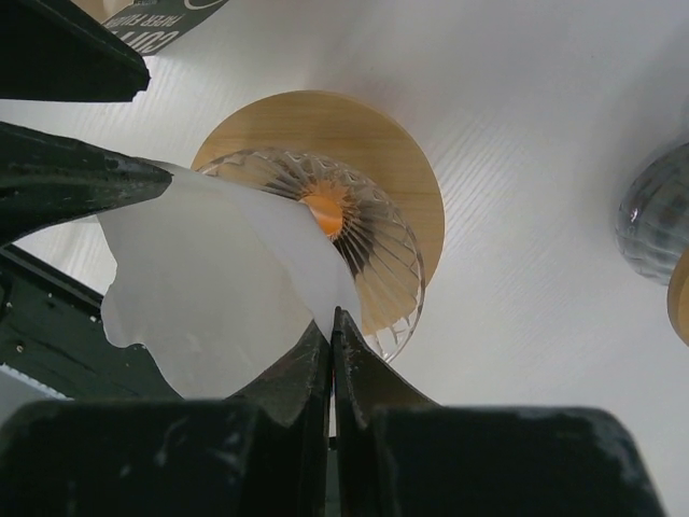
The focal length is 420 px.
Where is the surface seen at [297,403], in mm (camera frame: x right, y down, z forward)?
(-8, 24, 72)

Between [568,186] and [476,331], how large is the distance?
0.14m

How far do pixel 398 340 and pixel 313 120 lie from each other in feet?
0.36

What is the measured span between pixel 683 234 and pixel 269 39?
29.2cm

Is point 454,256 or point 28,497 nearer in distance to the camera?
point 28,497

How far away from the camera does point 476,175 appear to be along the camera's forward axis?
1.020ft

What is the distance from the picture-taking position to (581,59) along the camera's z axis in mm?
272

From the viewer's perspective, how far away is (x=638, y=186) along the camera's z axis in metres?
0.29

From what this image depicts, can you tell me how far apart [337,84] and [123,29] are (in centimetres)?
13.7

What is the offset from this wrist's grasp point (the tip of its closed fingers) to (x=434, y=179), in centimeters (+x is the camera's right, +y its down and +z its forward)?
(4.1, -5.5, 2.8)

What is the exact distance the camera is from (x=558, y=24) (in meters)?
0.27

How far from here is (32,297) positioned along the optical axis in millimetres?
399

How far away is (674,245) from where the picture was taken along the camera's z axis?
0.854 feet

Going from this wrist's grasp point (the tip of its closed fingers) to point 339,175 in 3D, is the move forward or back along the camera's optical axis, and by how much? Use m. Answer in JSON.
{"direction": "forward", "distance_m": 0.031}

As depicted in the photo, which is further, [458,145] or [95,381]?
[95,381]

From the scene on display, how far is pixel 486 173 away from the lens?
12.20 inches

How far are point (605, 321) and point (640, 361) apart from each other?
0.06 m

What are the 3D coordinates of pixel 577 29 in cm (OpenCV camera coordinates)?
(14.8, -14.8, 26.5)

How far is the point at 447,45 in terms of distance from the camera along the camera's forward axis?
277 mm

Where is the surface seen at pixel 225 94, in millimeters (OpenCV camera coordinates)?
(-86, -122, 304)

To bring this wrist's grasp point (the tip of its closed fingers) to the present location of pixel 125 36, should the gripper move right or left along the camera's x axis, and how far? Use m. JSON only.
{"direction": "left", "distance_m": 0.111}

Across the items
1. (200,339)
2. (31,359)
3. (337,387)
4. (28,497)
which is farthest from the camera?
(31,359)

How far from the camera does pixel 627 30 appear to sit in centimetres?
26.3

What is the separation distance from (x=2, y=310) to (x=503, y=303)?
0.47 meters

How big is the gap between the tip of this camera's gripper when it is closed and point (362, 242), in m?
0.06

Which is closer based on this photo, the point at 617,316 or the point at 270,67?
the point at 270,67

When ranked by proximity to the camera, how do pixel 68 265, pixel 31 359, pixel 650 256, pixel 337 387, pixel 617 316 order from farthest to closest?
pixel 31 359 → pixel 68 265 → pixel 617 316 → pixel 650 256 → pixel 337 387
